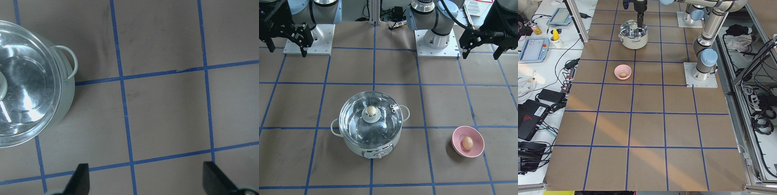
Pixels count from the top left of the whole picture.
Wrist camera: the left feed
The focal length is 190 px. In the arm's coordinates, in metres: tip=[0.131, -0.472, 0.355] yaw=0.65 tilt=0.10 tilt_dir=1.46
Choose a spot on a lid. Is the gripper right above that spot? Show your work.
Lid: at (28, 89)
Spot straight below the gripper: (126, 116)
Offset right in the image ≈ -0.237 m
Offset up in the image ≈ 0.075 m
Image right, in the arm's axes = (cos(yaw), sin(yaw)) = (cos(0.65), sin(0.65)) = (0.796, 0.605)
Image up, in the arm's axes = (-sin(yaw), cos(yaw)) = (-0.605, 0.796)
Move = offset right * image right + offset up * image up = -0.237 * (0.796, 0.605) + 0.075 * (-0.605, 0.796) = (-0.234, -0.084) m
New position = tip + move = (0.131, -0.472) + (-0.234, -0.084) = (-0.103, -0.556) m
Length of the move = sqrt((-0.234)^2 + (-0.084)^2) = 0.249 m
Lined up (within 0.02 m)? 0.249 >= 0.02, so no
